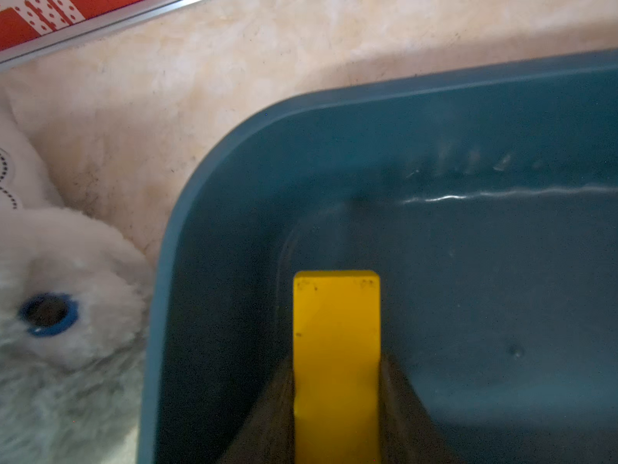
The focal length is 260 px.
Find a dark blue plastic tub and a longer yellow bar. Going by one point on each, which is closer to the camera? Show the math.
Dark blue plastic tub: pixel (508, 186), depth ≈ 11.9 cm
Longer yellow bar: pixel (335, 297), depth ≈ 8.5 cm
Depths: 8.5 < 11.9
Closer to the camera: longer yellow bar
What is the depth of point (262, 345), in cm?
12.1
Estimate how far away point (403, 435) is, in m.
0.064
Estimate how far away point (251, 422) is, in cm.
6.6
